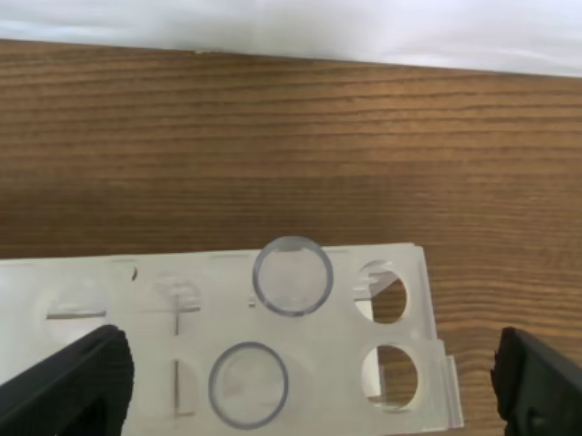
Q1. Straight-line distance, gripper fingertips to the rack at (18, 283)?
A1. approx 89 millimetres

